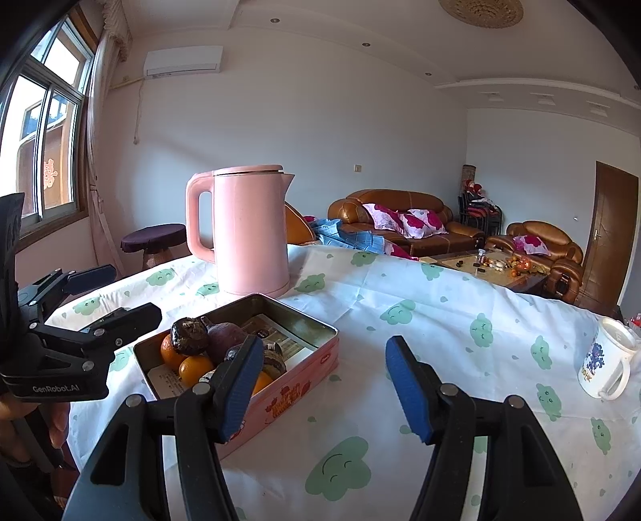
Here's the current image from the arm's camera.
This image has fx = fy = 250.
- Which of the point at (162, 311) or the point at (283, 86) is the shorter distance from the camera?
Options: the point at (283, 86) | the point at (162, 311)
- the point at (162, 311)
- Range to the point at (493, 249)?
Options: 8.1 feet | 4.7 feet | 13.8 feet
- 8.1 feet
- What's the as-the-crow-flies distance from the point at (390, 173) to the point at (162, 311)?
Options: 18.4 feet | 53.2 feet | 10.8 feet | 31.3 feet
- 10.8 feet
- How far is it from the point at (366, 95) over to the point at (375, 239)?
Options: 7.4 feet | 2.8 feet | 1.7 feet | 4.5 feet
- 7.4 feet
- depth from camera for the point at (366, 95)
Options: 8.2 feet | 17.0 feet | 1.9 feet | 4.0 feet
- 8.2 feet
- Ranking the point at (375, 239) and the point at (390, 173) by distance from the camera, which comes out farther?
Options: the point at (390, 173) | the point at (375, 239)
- the point at (390, 173)
